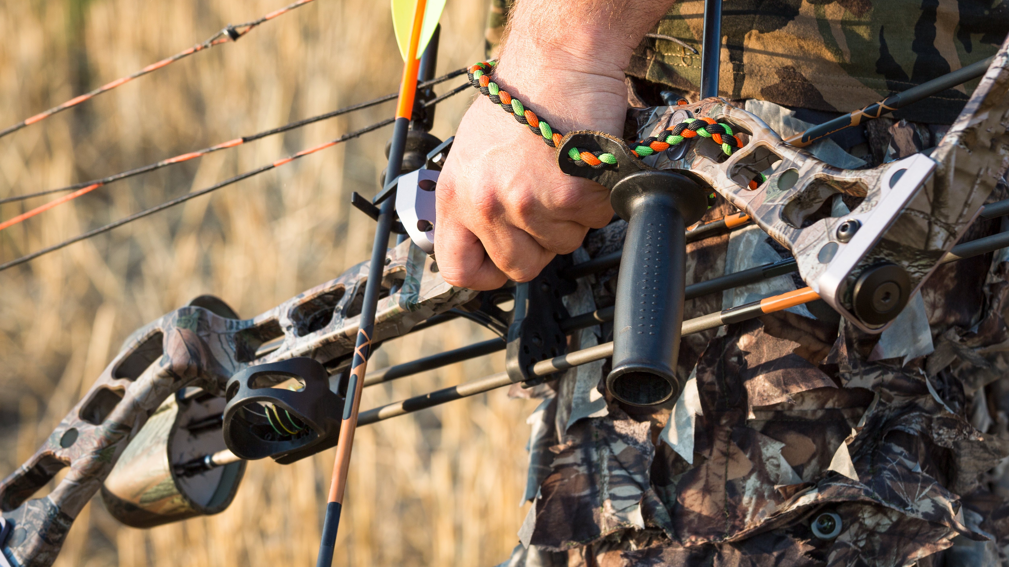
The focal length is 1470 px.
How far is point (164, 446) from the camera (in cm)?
102.5
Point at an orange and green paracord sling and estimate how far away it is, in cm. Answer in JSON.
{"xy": [602, 159], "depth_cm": 76.9}
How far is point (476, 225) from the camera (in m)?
0.81
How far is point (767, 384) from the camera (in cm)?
84.9
